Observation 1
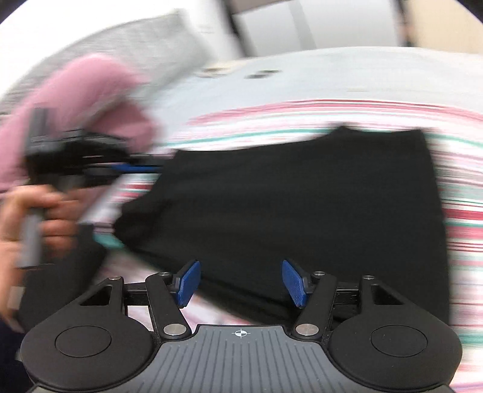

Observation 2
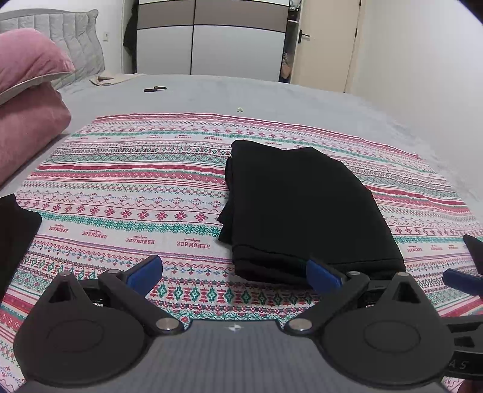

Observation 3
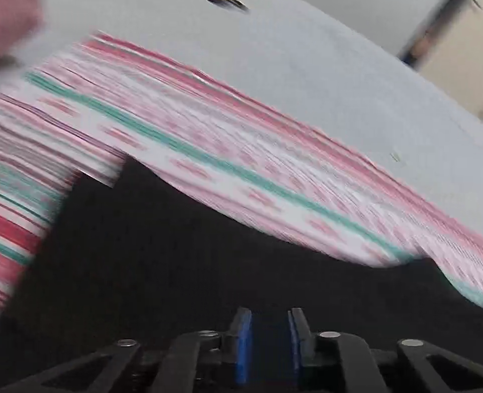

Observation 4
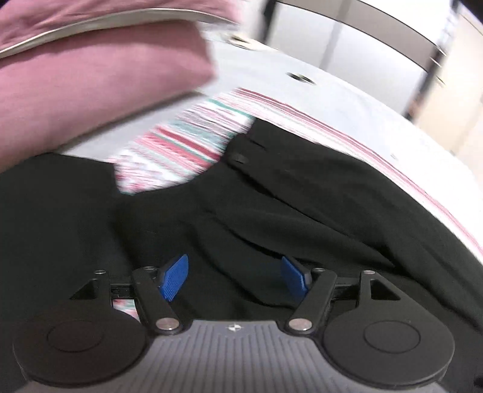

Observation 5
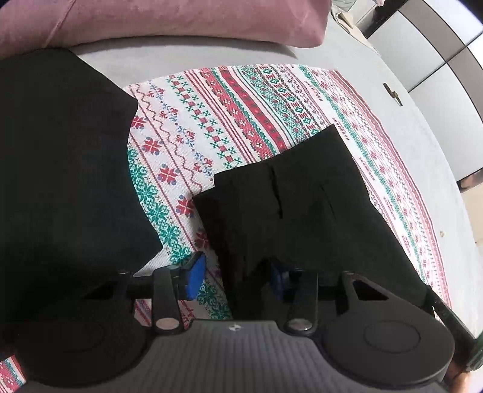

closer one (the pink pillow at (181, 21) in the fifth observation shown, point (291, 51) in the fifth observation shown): the pink pillow at (181, 21) in the fifth observation shown
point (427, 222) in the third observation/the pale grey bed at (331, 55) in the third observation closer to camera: point (427, 222) in the third observation
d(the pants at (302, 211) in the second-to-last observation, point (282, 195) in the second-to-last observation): 34 mm
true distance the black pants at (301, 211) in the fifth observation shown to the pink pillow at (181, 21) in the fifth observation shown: 244 mm
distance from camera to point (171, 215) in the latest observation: 161 mm
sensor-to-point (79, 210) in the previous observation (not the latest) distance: 229 mm
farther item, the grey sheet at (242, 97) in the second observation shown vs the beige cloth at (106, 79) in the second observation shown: the beige cloth
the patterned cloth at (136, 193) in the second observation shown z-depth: 315 mm
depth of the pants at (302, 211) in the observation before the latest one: 284 mm
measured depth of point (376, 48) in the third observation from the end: 1122 mm
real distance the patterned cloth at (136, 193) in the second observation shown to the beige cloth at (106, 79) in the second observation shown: 1403 mm
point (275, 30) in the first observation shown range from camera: 1512 mm
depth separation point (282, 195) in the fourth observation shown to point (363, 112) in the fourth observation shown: 412 mm
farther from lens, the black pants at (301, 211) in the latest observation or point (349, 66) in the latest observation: point (349, 66) in the latest observation
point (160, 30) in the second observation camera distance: 1531 mm
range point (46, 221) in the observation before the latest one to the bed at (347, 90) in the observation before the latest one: 1172 mm
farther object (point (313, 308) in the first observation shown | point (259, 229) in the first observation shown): point (259, 229) in the first observation shown
